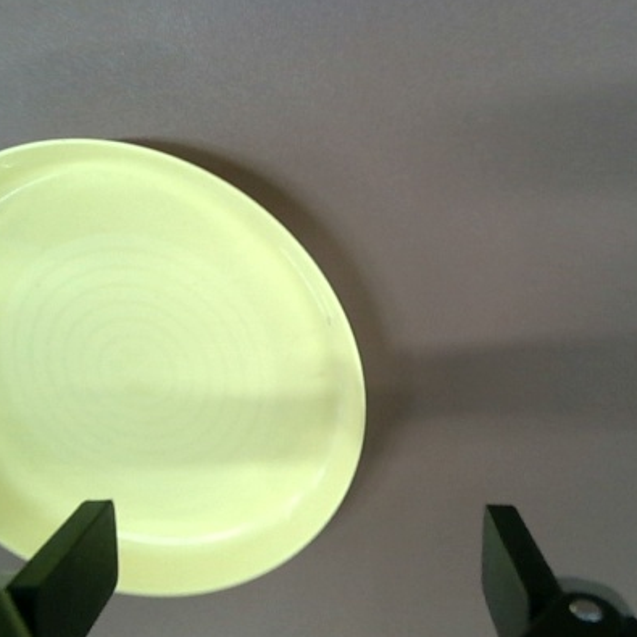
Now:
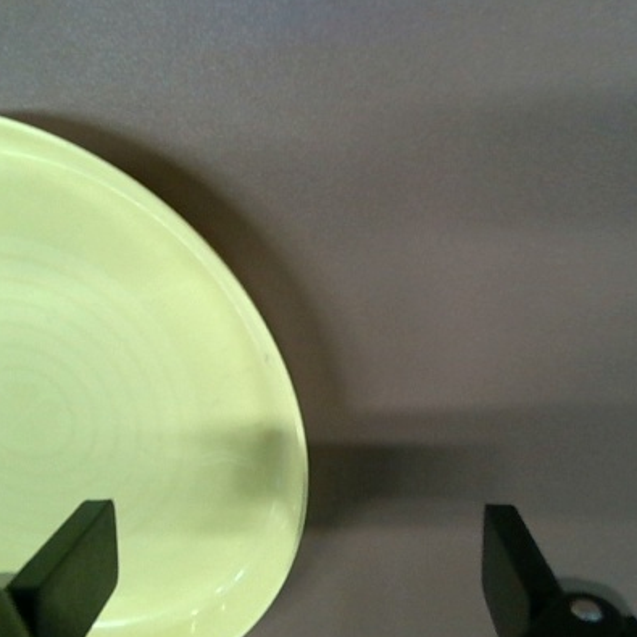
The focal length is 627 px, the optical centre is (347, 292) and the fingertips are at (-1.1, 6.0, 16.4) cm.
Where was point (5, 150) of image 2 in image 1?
[126, 167]
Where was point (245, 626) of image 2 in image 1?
[310, 535]
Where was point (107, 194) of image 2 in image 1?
[203, 196]
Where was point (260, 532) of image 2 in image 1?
[324, 458]
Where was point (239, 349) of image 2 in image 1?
[308, 314]
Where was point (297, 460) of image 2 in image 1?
[356, 399]
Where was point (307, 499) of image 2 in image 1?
[365, 428]
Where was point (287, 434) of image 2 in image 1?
[348, 380]
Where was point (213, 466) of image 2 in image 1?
[286, 407]
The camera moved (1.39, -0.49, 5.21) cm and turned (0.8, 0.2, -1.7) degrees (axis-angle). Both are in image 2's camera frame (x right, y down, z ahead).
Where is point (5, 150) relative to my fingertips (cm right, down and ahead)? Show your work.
Same point in image 1: (126, 167)
Lens distortion: small
Without the rotation = (126, 167) rotated by (-0.8, -0.2, 1.7) degrees = (128, 169)
Disparity in x = 128 - 5 = 123 px
Pixels from centre = 128 - 347 = -219 px
Depth = (focal length * move right - pixels from centre * move ahead) / disparity = (627 * 1.39 - (-219) * 5.21) / 123 = (871.53 - (-1140.99)) / 123 = 2012.52 / 123 = 16.4 cm
Right of the camera = (x - centre x) * depth / focal length = (5 - 347) * 16.4 / 627 = -8.9 cm
Down from the camera = (y - centre y) * depth / focal length = (150 - 292) * 16.4 / 627 = -3.7 cm
From the fingertips = (right, down, depth) - fingertips = (-8.9, -3.7, 16.4) - (-1.1, 6.0, 16.4) = (-7.8, -9.7, 0.0) cm
Between the fingers? no
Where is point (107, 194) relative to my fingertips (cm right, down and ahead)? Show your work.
Same point in image 1: (203, 196)
Lens distortion: small
Without the rotation = (203, 196) rotated by (-0.8, -0.2, 1.7) degrees = (204, 201)
Disparity in x = 204 - 107 = 97 px
Pixels from centre = 204 - 347 = -143 px
Depth = (focal length * move right - pixels from centre * move ahead) / disparity = (627 * 1.39 - (-143) * 5.21) / 97 = (871.53 - (-745.03)) / 97 = 1616.56 / 97 = 16.7 cm
Right of the camera = (x - centre x) * depth / focal length = (107 - 347) * 16.7 / 627 = -6.4 cm
Down from the camera = (y - centre y) * depth / focal length = (194 - 292) * 16.7 / 627 = -2.6 cm
From the fingertips = (right, down, depth) - fingertips = (-6.4, -2.6, 16.7) - (-1.1, 6.0, 16.4) = (-5.3, -8.6, 0.3) cm
Between the fingers? no
